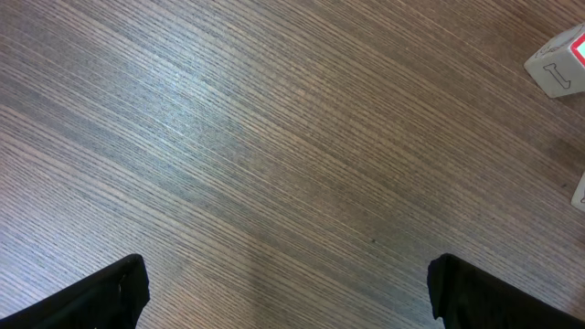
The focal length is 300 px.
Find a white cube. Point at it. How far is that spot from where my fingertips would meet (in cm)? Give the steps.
Where the fingertips would meet: at (290, 270), depth ≈ 9.5 cm
White cube: at (555, 67), depth ≈ 17.6 cm
Ahead = object depth - fingertip depth = 17.6 - 9.5 = 8.1 cm
Right of the fingertips ≈ 15.8 cm
Down from the fingertips ≈ -9.3 cm
Distance = √(ahead² + right² + down²) = √(8.1² + 15.8² + (-9.3)²) = 20.0 cm
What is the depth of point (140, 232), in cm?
18.7
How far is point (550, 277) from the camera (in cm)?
19.8
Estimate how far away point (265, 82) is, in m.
0.19
